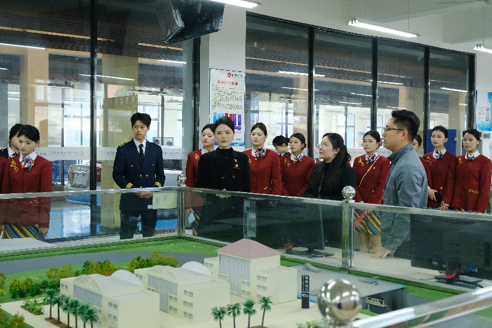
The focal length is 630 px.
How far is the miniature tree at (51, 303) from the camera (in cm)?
270.2
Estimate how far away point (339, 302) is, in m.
1.047
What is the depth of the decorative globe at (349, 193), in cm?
350.0
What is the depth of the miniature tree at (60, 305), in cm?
264.1
